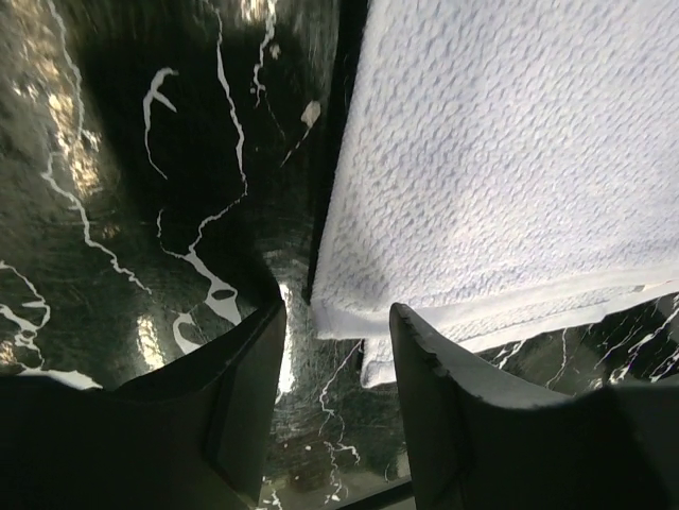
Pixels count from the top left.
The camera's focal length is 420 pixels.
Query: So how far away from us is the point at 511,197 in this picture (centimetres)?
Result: In this image, the depth of the point at 511,197 is roughly 15.4 centimetres.
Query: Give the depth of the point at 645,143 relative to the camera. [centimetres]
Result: In this image, the depth of the point at 645,143 is roughly 16.8 centimetres.
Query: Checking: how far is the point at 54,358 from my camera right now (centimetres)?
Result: The point at 54,358 sits 13.1 centimetres from the camera.
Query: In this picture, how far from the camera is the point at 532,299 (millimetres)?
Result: The distance between the lens and the point at 532,299 is 198 millimetres.
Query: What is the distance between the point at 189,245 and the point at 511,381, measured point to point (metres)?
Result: The estimated distance from the point at 511,381 to the point at 189,245 is 0.094 metres.
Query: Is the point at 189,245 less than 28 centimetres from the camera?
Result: Yes.
